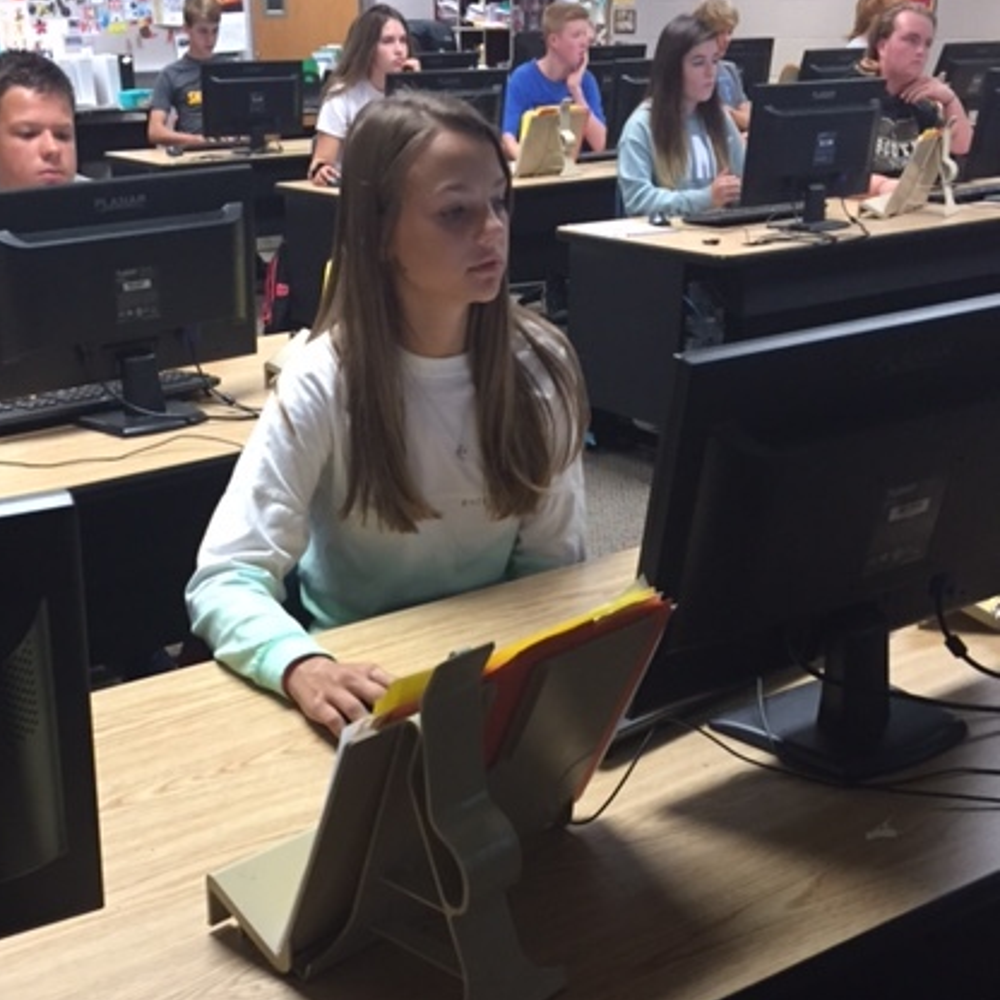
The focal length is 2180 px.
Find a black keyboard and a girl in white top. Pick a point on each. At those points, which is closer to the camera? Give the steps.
Black keyboard: at (66, 405), depth ≈ 313.4 cm
Girl in white top: at (400, 421), depth ≈ 233.2 cm
Comparison: 233.2 < 313.4
Closer to the camera: girl in white top
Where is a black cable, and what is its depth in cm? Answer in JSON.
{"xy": [621, 782], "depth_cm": 204.5}
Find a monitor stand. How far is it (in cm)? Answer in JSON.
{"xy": [847, 715], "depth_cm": 206.6}
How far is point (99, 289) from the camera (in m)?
3.000
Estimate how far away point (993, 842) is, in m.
1.942
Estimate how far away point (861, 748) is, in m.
2.065
